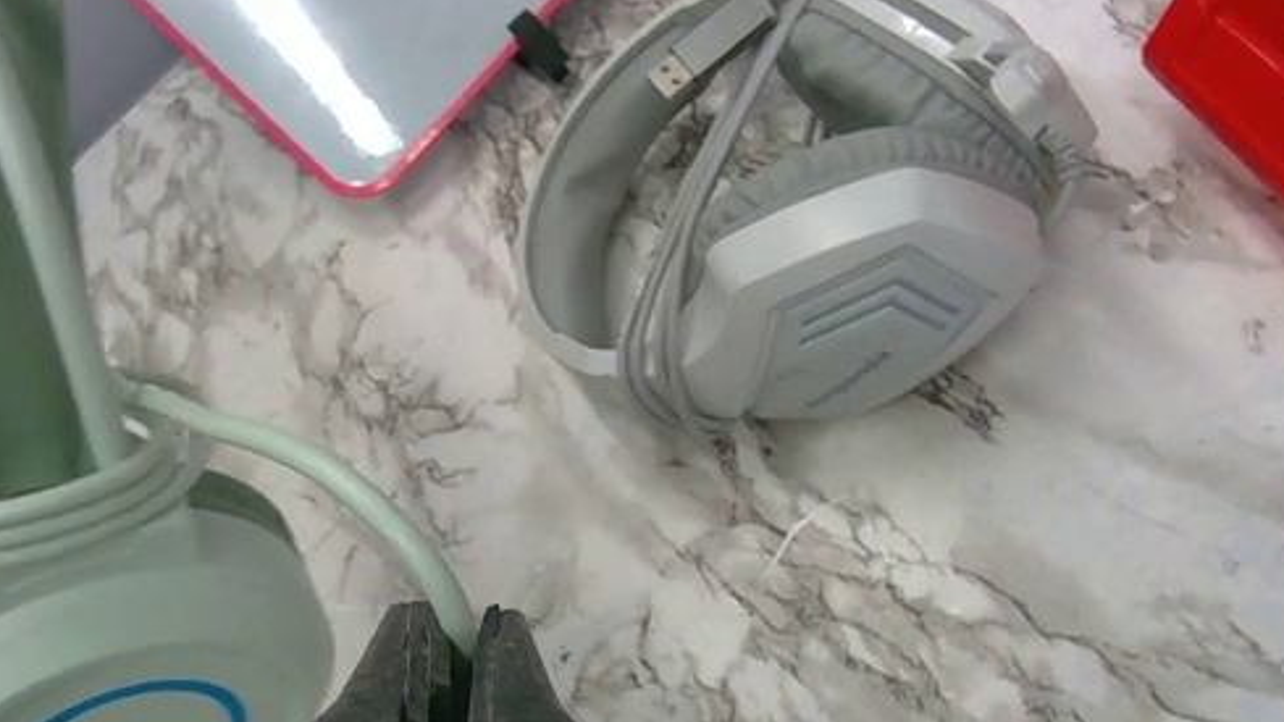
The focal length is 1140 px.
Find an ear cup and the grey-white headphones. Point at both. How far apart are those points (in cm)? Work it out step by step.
Ear cup: at (870, 150), depth ≈ 33.4 cm
Grey-white headphones: at (841, 274), depth ≈ 33.4 cm
Difference in the image plane ≈ 3.8 cm
Depth difference = 33.4 - 33.4 = 0.0 cm
Straight-line distance = sqrt(difference in the image plane^2 + depth difference^2) = sqrt(3.8^2 + 0.0^2) = 3.8 cm
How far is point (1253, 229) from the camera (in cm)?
36.8
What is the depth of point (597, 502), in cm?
45.3
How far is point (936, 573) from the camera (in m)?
0.38
